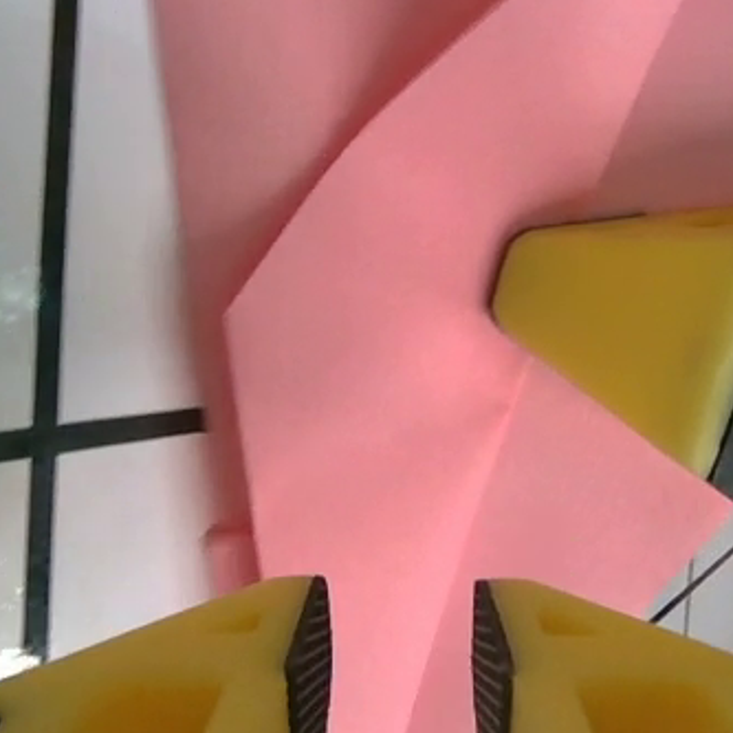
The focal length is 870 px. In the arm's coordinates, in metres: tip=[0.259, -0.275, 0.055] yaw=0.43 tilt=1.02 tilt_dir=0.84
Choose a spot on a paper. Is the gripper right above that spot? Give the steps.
Paper: pixel (390, 9)
Spot straight below the gripper: (123, 528)
Offset right in the image ≈ 0.038 m
Offset up in the image ≈ 0.073 m
Image right, in the arm's axes = (cos(yaw), sin(yaw)) = (cos(0.43), sin(0.43)) = (0.909, 0.417)
Image up, in the arm's axes = (-sin(yaw), cos(yaw)) = (-0.417, 0.909)
Move = offset right × image right + offset up × image up = 0.038 × (0.909, 0.417) + 0.073 × (-0.417, 0.909) = (0.004, 0.082) m
Goal = tip + move = (0.259, -0.275) + (0.004, 0.082) = (0.263, -0.193) m
Distance to move = √(0.004² + 0.082²) = 0.082 m
Lined up (within 0.02 m)? 0.082 ≥ 0.02, so no
